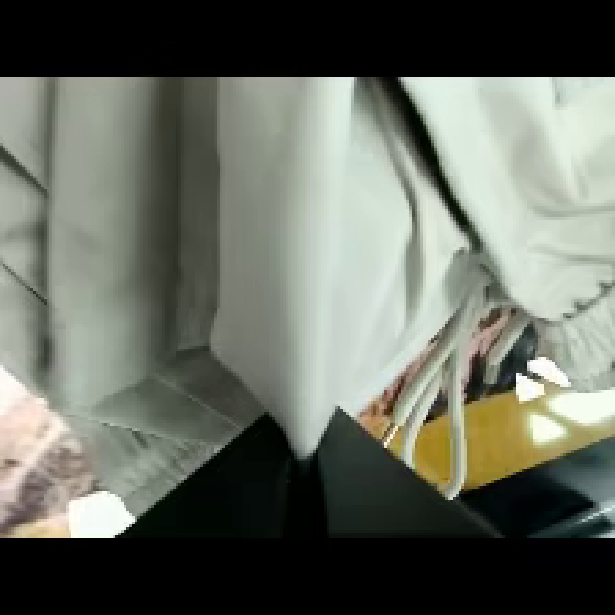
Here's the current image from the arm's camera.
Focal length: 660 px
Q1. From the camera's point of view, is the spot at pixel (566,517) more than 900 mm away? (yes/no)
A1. No

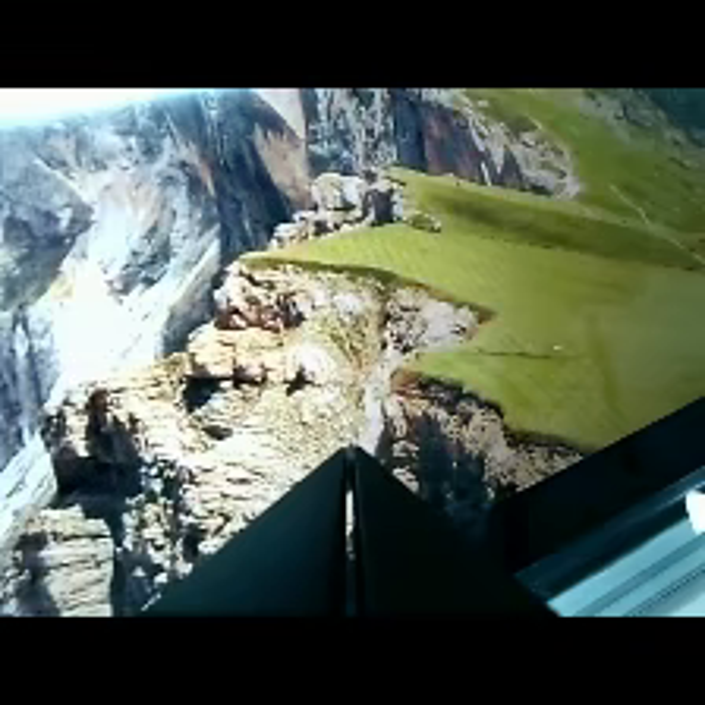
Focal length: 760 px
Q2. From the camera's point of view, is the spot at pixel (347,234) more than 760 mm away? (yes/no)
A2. No

